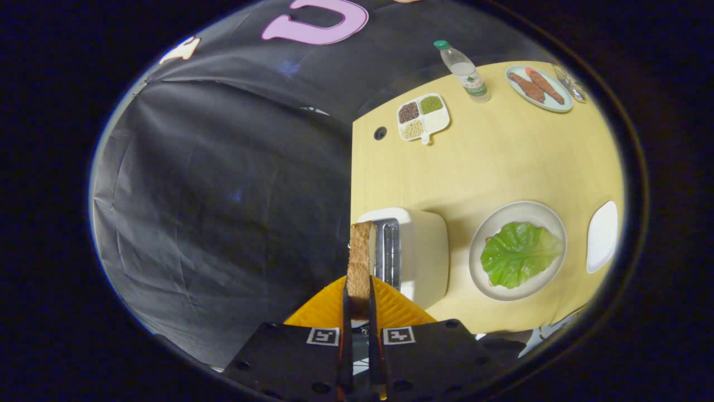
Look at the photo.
Question: Looking at this photo, is the cream toaster at (418, 251) or the wooden table at (491, 162) farther from where the picture was taken?
Answer: wooden table

Question: Determine whether the round white plate at (491, 224) is positioned farther from the camera than pixel (237, 320).
Answer: Nope

Question: What's the camera's distance to pixel (499, 132) (cm)? No need to be exact. Leave out the unit.
Answer: 29

Question: camera to pixel (271, 290) distance pls
[cm] No need to be exact. Leave out the unit.
Answer: 65

Question: How far off is pixel (397, 103) from whoever took this picture (cm)? No need to be exact. Leave out the unit.
Answer: 53

